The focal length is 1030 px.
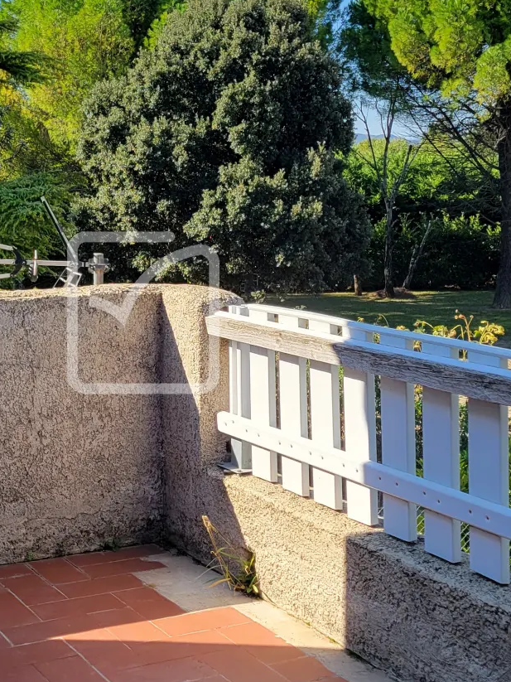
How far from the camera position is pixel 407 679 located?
10.0 feet

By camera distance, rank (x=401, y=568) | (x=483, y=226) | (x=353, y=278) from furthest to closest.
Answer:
1. (x=483, y=226)
2. (x=353, y=278)
3. (x=401, y=568)

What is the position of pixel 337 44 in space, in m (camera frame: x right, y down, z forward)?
(1.86, -6.82, 23.75)

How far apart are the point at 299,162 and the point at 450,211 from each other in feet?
28.3

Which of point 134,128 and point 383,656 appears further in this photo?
point 134,128

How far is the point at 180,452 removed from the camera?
4.16 meters

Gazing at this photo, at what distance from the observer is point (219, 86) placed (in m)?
17.5

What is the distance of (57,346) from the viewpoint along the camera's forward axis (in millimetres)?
3954

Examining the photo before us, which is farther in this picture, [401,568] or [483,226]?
[483,226]

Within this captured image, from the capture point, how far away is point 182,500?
13.7 feet

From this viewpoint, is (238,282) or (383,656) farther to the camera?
(238,282)

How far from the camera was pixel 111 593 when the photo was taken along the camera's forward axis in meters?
3.76

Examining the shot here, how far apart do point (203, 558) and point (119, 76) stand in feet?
56.9

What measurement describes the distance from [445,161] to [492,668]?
22519 mm

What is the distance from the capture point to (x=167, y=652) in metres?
3.27

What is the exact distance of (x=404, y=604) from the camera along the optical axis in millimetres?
3024

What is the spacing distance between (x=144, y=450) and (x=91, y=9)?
17.8m

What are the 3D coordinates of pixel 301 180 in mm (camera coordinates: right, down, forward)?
(728, -2643, 16966)

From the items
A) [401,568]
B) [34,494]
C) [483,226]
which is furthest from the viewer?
[483,226]

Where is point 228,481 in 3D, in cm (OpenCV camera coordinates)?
(-10, 52, 383)

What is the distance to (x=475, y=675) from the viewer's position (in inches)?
111

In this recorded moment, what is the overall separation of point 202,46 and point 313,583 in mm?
15303

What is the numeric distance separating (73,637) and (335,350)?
127 cm
